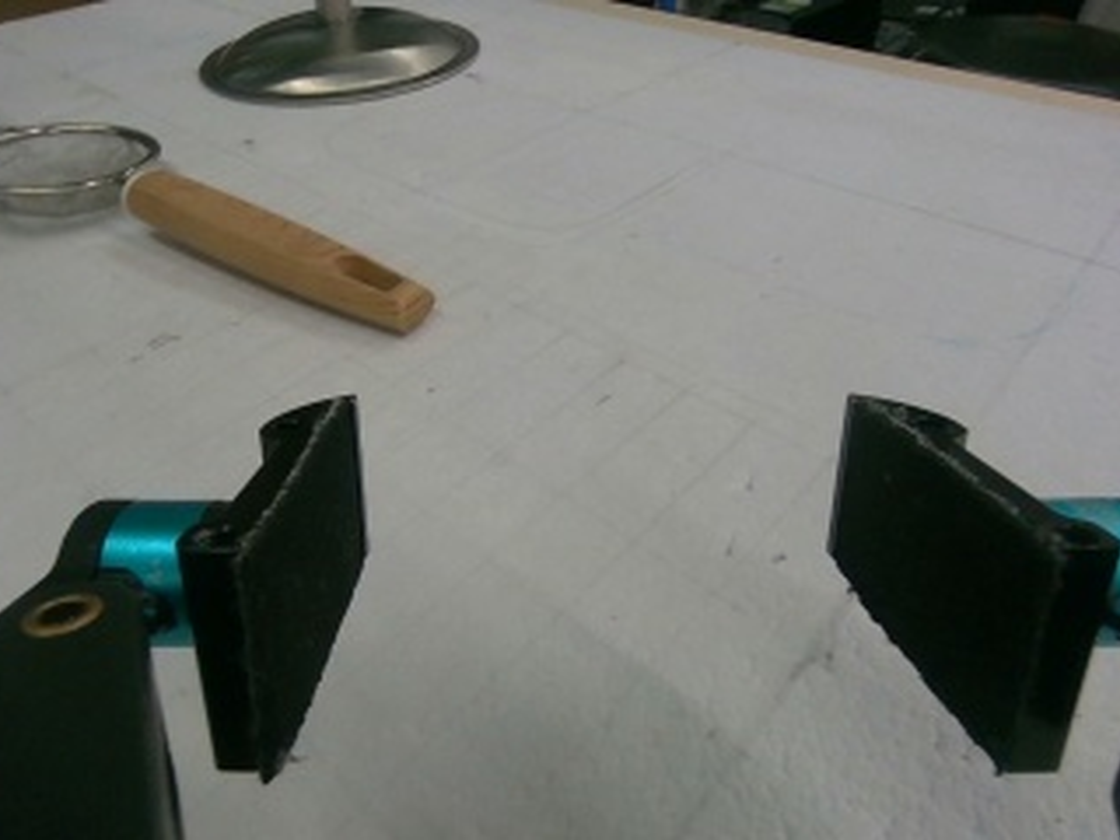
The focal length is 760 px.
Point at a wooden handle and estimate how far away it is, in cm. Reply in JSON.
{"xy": [302, 264], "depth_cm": 21.8}
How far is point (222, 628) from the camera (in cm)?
6.7
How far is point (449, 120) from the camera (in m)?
0.34
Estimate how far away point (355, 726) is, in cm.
12.9
